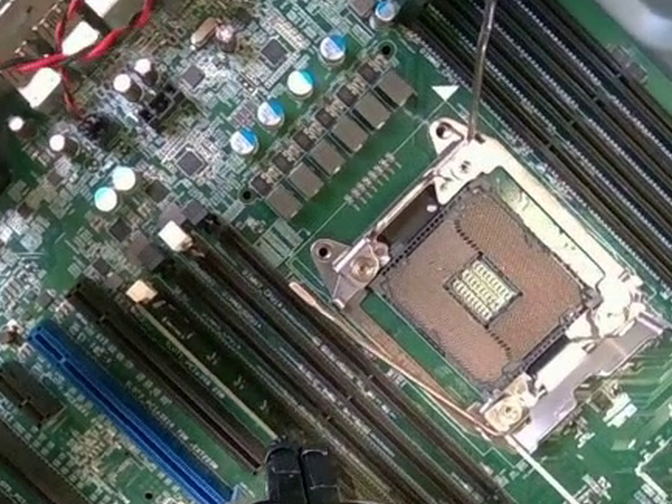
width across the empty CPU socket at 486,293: 2.3 in
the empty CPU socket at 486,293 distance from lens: 8.1 in
